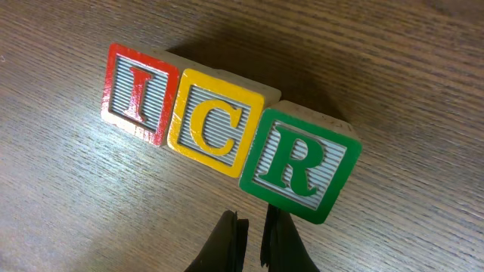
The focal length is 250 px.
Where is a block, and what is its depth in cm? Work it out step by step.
Location: (306, 146)
Opposite edges: (254, 139), (346, 180)
Span in the image = √((346 − 254)² + (180 − 139)²) = 101 px
Actual span ≈ 3.0 cm
Distance from the camera = focal length × actual span / span in the image = 250 × 3.0 / 101 = 7.4 cm
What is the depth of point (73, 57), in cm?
13.1
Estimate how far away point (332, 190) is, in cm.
7.3
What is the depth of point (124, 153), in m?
0.136
